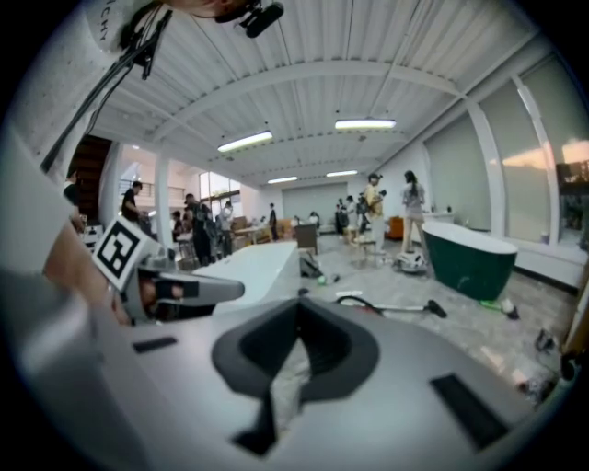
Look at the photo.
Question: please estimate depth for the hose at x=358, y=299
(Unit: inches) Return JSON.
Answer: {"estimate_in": 42.0}

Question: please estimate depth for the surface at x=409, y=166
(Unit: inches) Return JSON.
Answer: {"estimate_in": 119.3}

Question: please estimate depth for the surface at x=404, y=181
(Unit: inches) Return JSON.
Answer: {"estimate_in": 133.4}

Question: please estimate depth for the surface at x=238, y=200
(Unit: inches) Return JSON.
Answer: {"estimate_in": 215.6}

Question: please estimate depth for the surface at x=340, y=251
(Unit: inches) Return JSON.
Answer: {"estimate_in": 131.6}

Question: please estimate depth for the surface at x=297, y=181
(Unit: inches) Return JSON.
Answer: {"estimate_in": 207.4}

